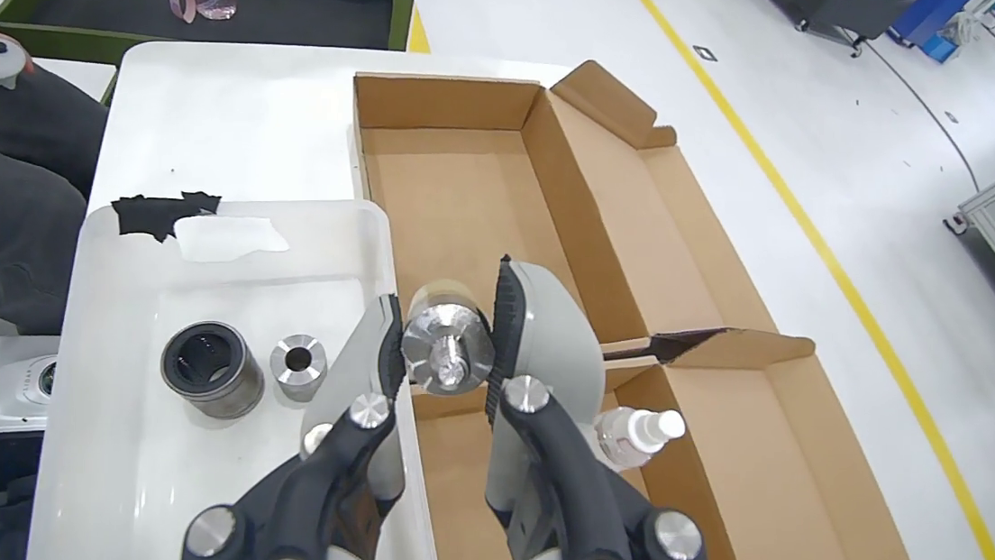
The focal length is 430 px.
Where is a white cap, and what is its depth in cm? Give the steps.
Pixel: (648, 428)
Opposite edges: (626, 431), (684, 433)
Size in pixels = √((684 - 626)² + (433 - 431)²) = 58 px
Actual size ≈ 3.4 cm
Distance from the camera = focal length · actual size / size in pixels = 430 · 3.4 / 58 = 25.2 cm
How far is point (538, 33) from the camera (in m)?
1.800
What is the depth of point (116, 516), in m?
0.280
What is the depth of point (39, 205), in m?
0.479
